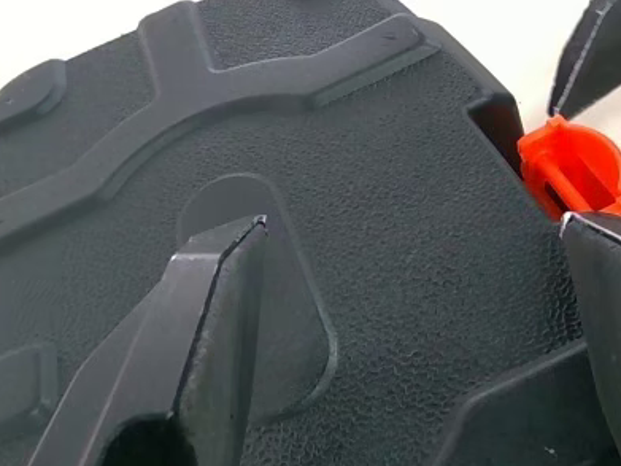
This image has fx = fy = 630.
what is distance of the point at x=100, y=430 to the camera
[centimetres] Digits only.

6.1

distance from camera to the point at x=210, y=118? [centimetres] Digits only.

14.7

What's the camera depth reading for the point at x=92, y=396? [centimetres] Digits only.

6.5

I'd like the distance from the camera to the point at x=218, y=263. [centimetres] Digits only.

8.7

what depth is the point at x=92, y=159 at
[centimetres] Digits only.

15.0

